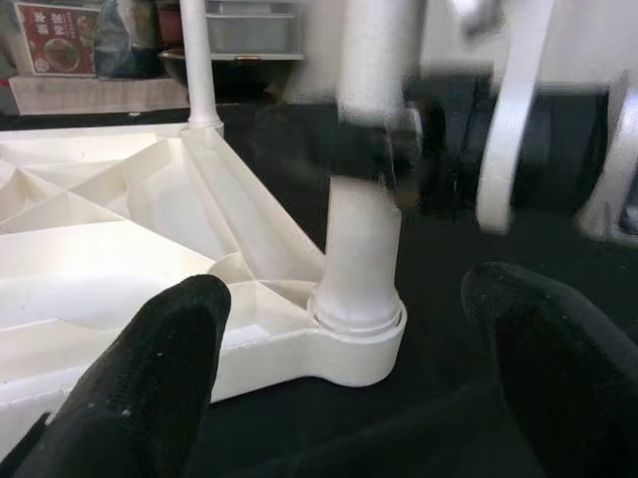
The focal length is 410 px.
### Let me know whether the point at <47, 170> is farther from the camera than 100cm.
Nope.

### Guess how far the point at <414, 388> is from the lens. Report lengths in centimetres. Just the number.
25.0

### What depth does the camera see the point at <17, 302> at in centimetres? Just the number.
27.3

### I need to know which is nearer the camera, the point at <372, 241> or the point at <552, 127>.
point at <552, 127>

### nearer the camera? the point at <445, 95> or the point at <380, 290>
point at <445, 95>

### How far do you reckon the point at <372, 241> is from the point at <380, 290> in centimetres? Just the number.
3.2

